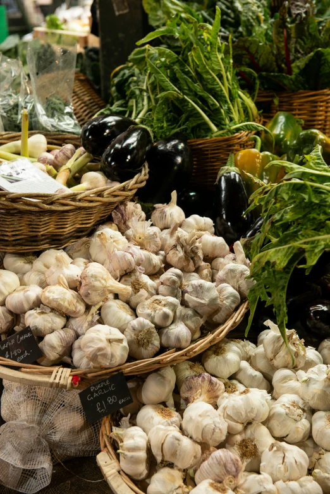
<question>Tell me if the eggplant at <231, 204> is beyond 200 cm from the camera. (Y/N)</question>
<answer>N</answer>
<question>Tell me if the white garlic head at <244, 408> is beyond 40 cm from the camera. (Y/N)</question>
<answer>Y</answer>
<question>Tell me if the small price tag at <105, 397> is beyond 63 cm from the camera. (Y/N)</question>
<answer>Y</answer>
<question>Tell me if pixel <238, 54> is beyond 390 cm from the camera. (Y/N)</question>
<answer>N</answer>
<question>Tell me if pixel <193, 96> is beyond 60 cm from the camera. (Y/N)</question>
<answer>Y</answer>
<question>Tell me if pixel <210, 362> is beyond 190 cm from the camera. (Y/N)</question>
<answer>N</answer>
